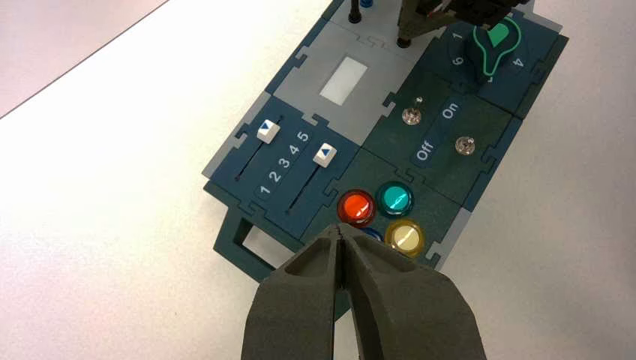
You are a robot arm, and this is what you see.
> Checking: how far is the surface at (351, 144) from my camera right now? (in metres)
Approximately 0.295 metres.
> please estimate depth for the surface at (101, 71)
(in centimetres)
Depth: 43.7 centimetres.
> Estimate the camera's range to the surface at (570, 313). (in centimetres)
32.6 centimetres from the camera.
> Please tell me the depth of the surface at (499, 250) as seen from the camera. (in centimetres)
Roughly 34.6 centimetres from the viewpoint.
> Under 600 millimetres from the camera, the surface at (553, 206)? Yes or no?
yes
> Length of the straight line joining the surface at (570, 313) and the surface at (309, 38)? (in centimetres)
Roughly 38.4 centimetres.
